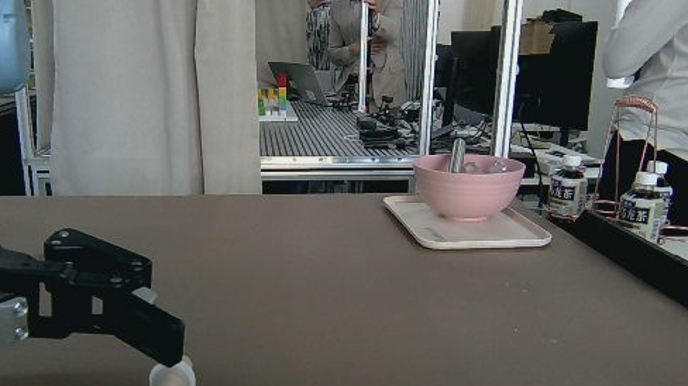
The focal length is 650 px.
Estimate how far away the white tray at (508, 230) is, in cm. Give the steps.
Real size ≈ 25.3 cm
Edge pixels: (398, 218), (551, 238)
Size in pixels = sqrt((551 - 398)^2 + (238 - 218)^2) = 154 px
Distance = focal length * real size / size in pixels = 650 * 25.3 / 154 = 106.8 cm
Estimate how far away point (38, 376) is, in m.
0.633
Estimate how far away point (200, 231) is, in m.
1.097
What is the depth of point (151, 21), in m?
1.821
